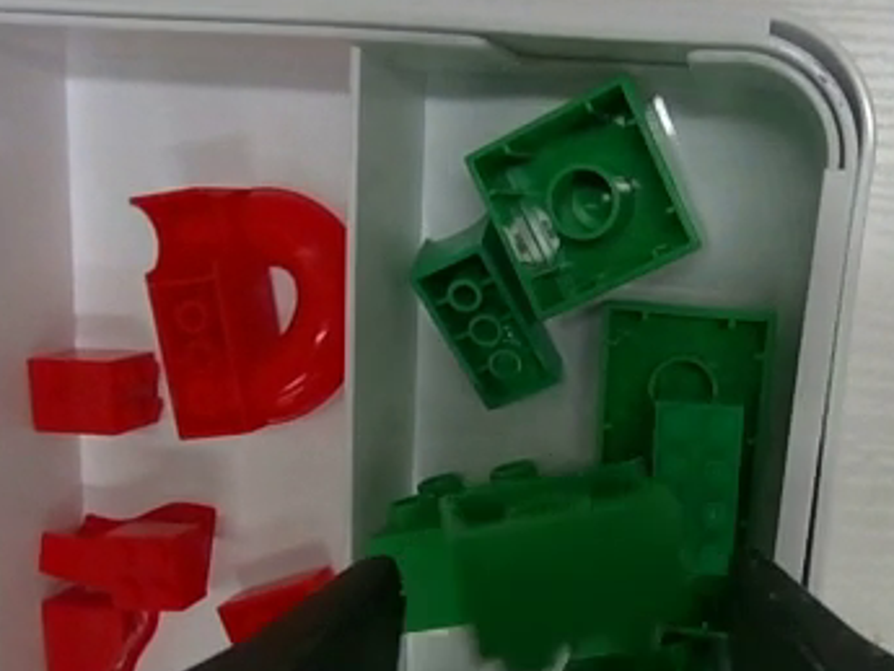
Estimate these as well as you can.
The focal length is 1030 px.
Input: How big is the sideways gap from the hand to the blurry green brick at [542, 553], and which way in cm?
Output: 0.4 to the left
Input: How far forward must the end effector still travel before its fingertips draw even with the blurry green brick at [542, 553] in cm? Digits only.
Output: 1.7
